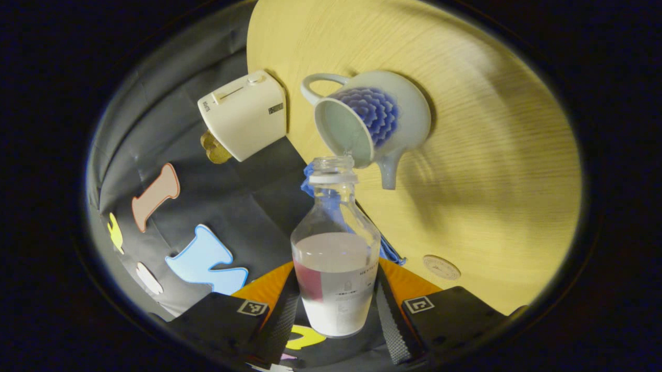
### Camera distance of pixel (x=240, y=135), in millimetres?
306 millimeters.

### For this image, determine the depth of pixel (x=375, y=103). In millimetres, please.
87 millimeters.

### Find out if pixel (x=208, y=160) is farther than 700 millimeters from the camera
No.

